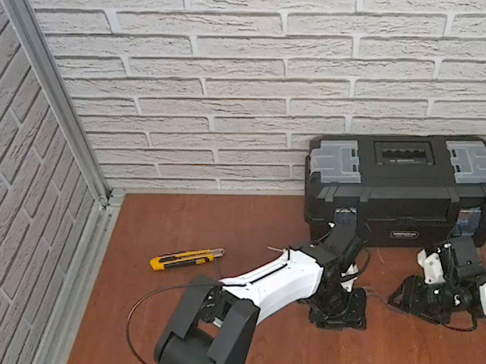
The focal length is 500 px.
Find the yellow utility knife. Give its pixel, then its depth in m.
(184, 257), 1.103 m
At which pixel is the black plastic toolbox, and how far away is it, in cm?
(437, 191), 100.7 cm
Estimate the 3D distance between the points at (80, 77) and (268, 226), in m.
0.495
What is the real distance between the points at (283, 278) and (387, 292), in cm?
43.5
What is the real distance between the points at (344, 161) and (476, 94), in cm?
31.6
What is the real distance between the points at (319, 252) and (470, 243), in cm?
26.0
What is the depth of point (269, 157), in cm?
118.8
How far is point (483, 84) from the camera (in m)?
1.041
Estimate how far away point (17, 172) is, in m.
0.920
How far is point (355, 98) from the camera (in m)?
1.071
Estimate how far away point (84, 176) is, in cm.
118.7
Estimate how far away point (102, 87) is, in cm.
104.3
